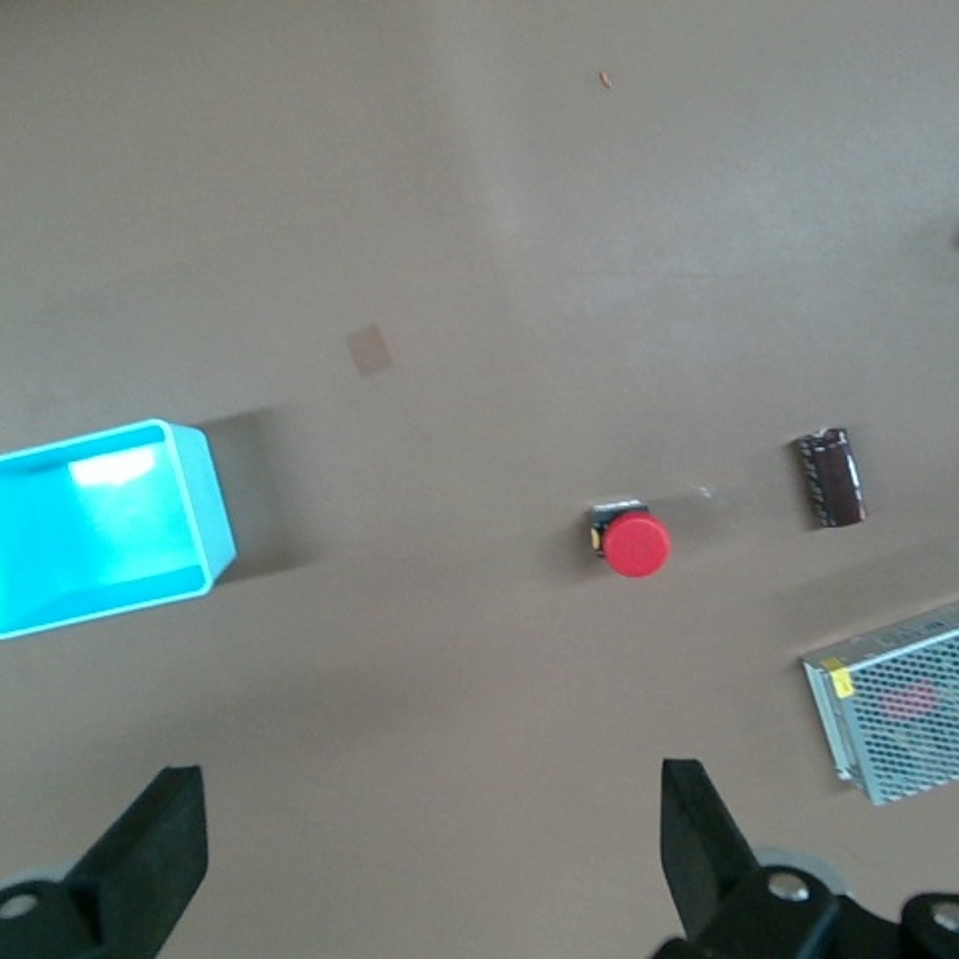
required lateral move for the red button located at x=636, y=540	Right
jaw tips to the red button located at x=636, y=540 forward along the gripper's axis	292 mm
